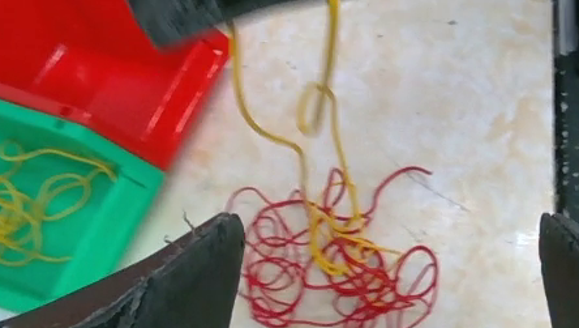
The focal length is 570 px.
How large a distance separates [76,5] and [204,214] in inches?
8.32

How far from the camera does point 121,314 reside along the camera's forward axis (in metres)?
0.090

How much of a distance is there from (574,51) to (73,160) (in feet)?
1.357

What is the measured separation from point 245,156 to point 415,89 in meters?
0.147

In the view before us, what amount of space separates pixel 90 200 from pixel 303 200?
6.57 inches

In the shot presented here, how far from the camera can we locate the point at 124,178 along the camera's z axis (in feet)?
1.388

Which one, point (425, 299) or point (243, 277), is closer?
point (425, 299)

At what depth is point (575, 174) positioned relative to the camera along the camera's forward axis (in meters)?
0.393

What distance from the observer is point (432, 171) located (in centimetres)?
42.1

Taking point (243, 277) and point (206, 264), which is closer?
point (206, 264)

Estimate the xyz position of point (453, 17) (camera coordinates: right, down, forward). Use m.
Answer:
(0.142, -0.127, 0.472)

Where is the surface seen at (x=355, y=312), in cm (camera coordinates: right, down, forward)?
(4.7, 10.3, 39.2)

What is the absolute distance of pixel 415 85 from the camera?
1.487 ft

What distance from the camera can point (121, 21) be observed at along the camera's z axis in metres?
0.489

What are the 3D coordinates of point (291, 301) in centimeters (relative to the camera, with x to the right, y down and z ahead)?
(0.3, 9.7, 40.6)

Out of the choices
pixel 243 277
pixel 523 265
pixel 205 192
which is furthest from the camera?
pixel 205 192

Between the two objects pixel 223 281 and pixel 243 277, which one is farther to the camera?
pixel 243 277

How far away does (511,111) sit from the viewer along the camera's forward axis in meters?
0.425

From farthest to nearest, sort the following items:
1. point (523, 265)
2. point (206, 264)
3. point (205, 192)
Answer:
point (205, 192) → point (523, 265) → point (206, 264)

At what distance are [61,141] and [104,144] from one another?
0.034m

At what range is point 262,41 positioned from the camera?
0.504 meters

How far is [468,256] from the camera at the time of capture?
1.278 feet

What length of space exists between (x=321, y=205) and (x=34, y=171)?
0.767 feet
